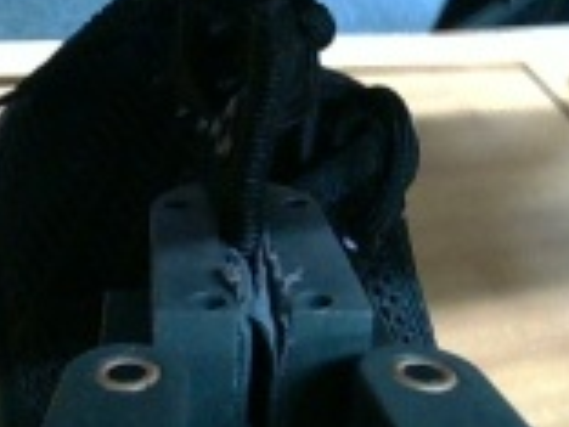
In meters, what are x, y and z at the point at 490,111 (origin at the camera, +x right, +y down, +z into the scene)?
(0.086, -0.044, 0.360)

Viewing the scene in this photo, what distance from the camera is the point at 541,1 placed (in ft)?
4.799

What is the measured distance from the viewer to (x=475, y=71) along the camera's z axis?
0.381 m

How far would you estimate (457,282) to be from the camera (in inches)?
11.04

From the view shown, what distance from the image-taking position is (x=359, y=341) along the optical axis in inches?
3.23

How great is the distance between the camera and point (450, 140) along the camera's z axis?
0.337 metres

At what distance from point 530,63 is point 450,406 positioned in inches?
13.76

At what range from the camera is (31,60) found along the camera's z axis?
28.7cm

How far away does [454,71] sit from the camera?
37.6 centimetres

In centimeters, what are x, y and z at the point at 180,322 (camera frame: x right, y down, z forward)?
(-1.1, 1.1, 8.0)

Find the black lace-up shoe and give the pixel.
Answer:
(162, 187)

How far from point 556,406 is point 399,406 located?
0.661 ft

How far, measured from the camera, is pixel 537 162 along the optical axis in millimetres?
345
